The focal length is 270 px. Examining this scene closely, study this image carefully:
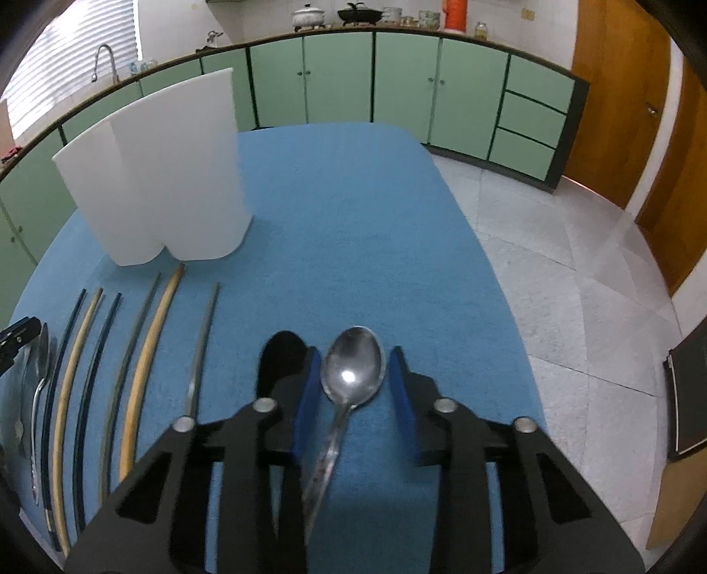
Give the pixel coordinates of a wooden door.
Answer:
(619, 88)

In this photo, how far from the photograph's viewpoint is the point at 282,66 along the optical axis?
127.8 cm

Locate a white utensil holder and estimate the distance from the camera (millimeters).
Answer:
(164, 177), 119 millimeters

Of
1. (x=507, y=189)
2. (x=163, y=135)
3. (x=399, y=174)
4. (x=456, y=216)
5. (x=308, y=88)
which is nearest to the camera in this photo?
(x=163, y=135)

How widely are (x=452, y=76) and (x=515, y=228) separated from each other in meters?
0.871

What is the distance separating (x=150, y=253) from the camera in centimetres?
17.0

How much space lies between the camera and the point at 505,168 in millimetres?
1290

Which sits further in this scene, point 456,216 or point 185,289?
point 456,216

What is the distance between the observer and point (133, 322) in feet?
0.448

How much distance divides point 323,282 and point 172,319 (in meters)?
0.099

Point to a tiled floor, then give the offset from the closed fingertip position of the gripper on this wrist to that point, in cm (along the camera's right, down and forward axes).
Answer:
[575,265], offset (95.1, -14.3, 76.0)

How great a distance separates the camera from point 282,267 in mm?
166

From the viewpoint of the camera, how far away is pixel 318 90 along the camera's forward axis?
1.365 meters

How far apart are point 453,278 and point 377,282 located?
0.158 feet

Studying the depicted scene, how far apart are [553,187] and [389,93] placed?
3.600ft

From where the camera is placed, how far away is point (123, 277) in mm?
162

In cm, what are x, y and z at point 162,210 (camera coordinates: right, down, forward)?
(-12.6, -5.2, 14.0)

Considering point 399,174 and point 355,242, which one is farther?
point 399,174

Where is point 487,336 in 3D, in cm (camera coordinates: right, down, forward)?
(7.2, 2.5, 13.5)

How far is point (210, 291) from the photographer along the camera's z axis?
15.4cm
